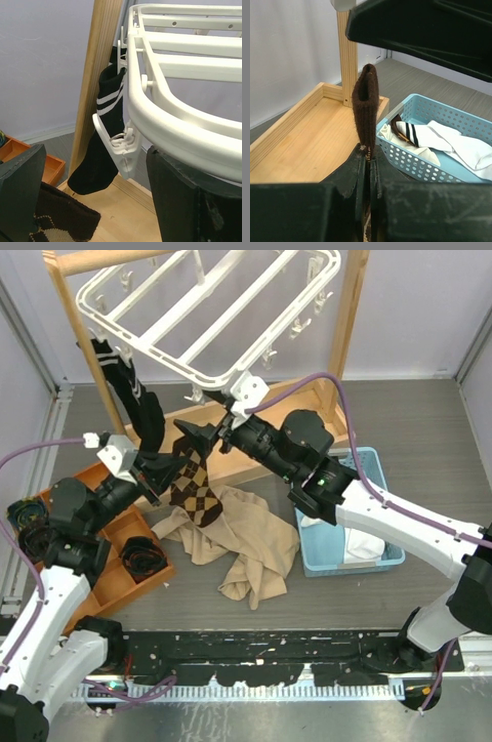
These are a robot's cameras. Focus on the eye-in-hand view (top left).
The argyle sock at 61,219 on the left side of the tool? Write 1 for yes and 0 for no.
1
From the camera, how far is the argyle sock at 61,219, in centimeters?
17.9 centimetres.
